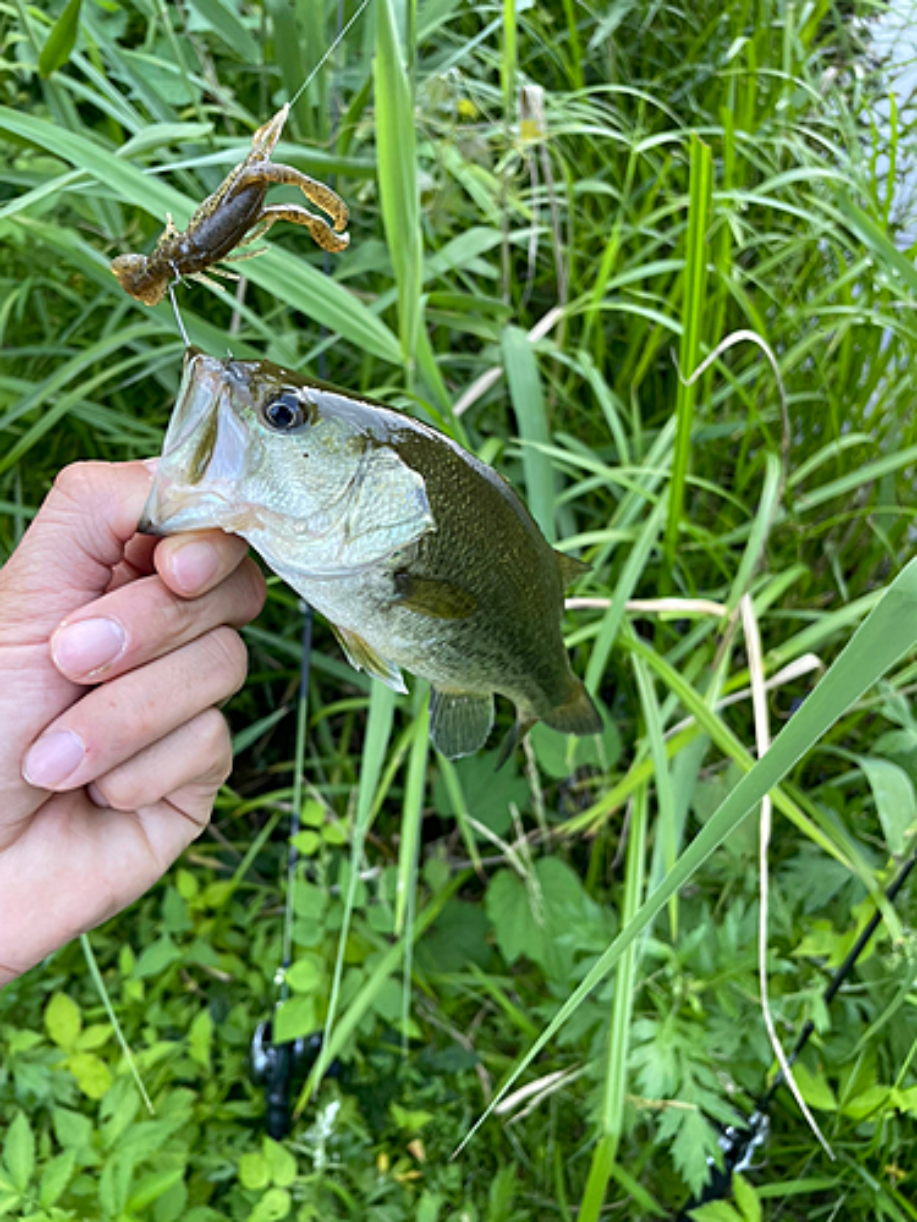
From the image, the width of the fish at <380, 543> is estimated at 7.0 centimetres.
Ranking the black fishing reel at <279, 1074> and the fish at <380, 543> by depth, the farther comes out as the black fishing reel.
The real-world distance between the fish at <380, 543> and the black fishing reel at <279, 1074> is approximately 43.9 centimetres.
